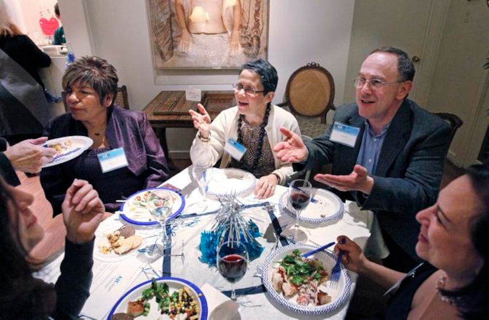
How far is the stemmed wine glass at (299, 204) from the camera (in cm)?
123.9
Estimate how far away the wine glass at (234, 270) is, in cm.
92.5
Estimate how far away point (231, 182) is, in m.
1.642
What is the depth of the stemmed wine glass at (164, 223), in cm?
118.3
